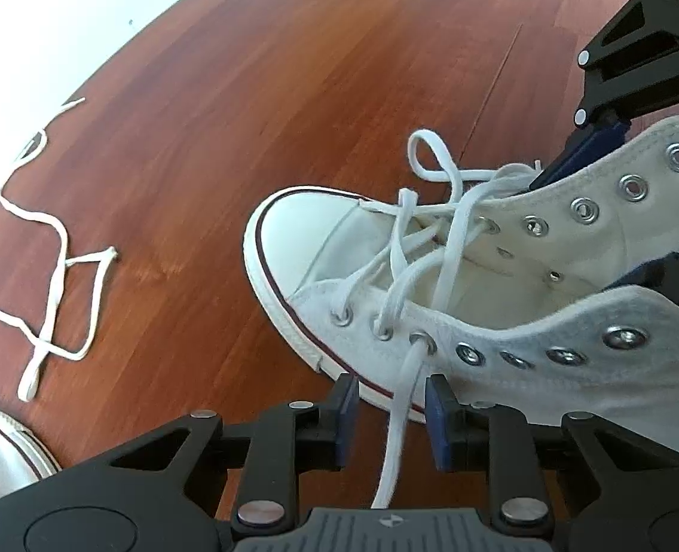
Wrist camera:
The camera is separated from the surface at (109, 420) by 23.4 cm.
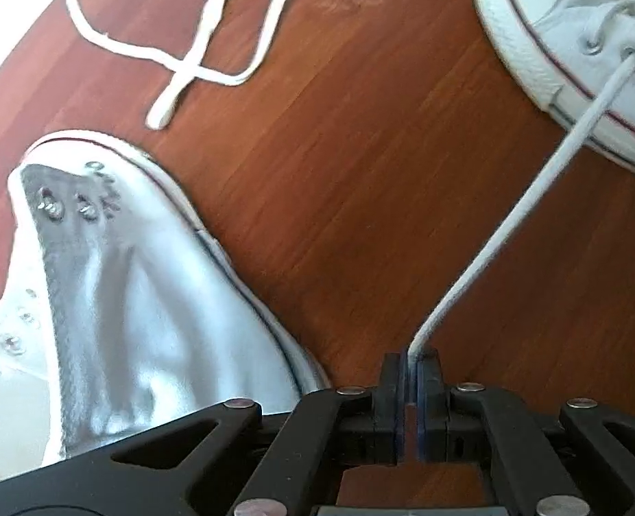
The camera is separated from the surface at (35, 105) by 36.1 cm.
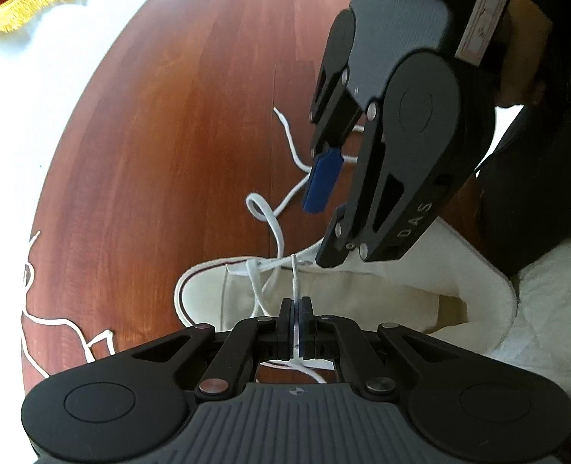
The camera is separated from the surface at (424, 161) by 7.7 cm.
